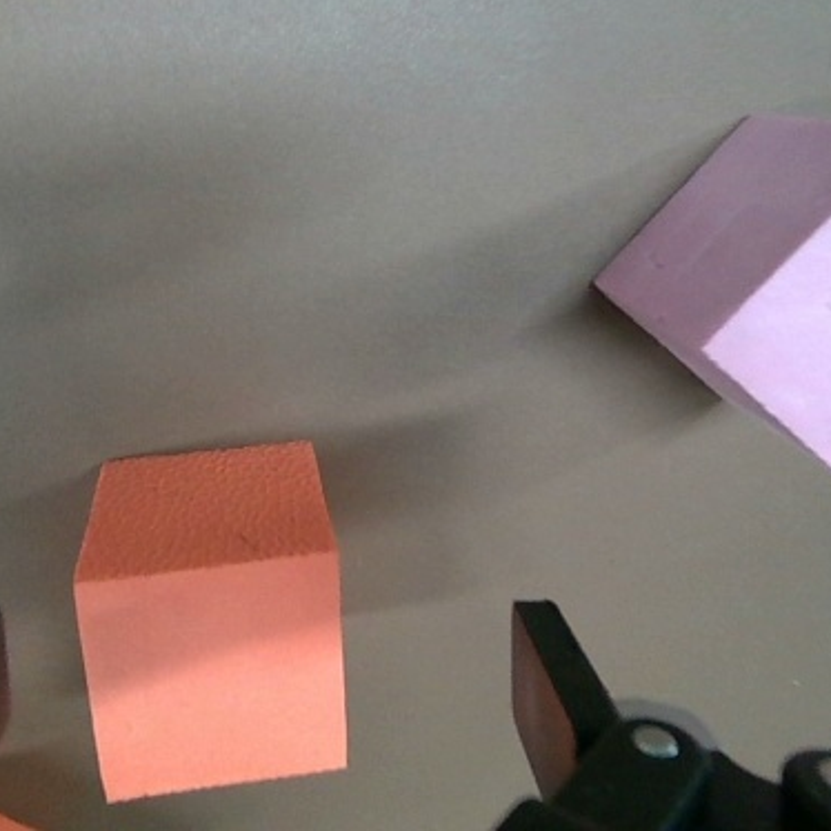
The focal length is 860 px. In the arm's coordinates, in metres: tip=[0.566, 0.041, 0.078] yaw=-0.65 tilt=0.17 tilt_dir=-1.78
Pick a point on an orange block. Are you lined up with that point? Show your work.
Orange block: pixel (212, 621)
Where the gripper would land: (254, 432)
Offset right in the picture ≈ -0.011 m
Offset up in the picture ≈ -0.023 m
Picture right, in the arm's axes = (cos(yaw), sin(yaw)) = (cos(-0.65), sin(-0.65)) = (0.796, -0.605)
Picture up, in the arm's axes = (-sin(yaw), cos(yaw)) = (0.605, 0.796)
Move = offset right · picture right + offset up · picture up = -0.011 · (0.796, -0.605) + (-0.023) · (0.605, 0.796) = (-0.023, -0.012) m
Goal = tip + move = (0.566, 0.041) + (-0.023, -0.012) = (0.543, 0.029) m
Distance to move = √((-0.023)² + (-0.012)²) = 0.026 m
Lined up (within 0.02 m)? 0.026 ≥ 0.02, so no
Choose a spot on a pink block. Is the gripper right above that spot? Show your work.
Pink block: pixel (823, 292)
Where the gripper would land: (254, 432)
Offset right in the picture ≈ 0.123 m
Offset up in the picture ≈ 0.052 m
Picture right, in the arm's axes = (cos(yaw), sin(yaw)) = (cos(-0.65), sin(-0.65)) = (0.796, -0.605)
Picture up, in the arm's axes = (-sin(yaw), cos(yaw)) = (0.605, 0.796)
Move = offset right · picture right + offset up · picture up = 0.123 · (0.796, -0.605) + 0.052 · (0.605, 0.796) = (0.129, -0.033) m
Goal = tip + move = (0.566, 0.041) + (0.129, -0.033) = (0.695, 0.008) m
Distance to move = √(0.129² + (-0.033)²) = 0.133 m
Lined up (within 0.02 m)? 0.133 ≥ 0.02, so no
